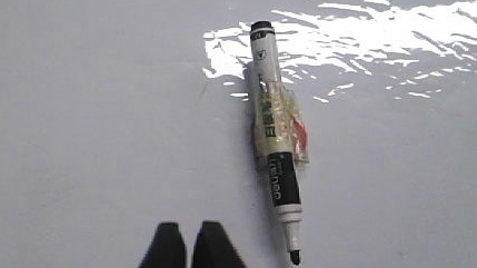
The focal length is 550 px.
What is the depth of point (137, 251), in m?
0.298
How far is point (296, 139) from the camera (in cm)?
31.2
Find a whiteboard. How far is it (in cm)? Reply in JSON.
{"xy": [40, 19], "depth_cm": 35.6}
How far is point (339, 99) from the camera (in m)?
0.331
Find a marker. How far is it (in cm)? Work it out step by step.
Location: (270, 108)
Edges: (256, 23), (299, 264)
Span in the image = sqrt((299 - 256)^2 + (264 - 23)^2) = 245 px
Real span: about 13.8 cm
Distance from the camera = focal length * real span / span in the image = 550 * 13.8 / 245 = 31.0 cm
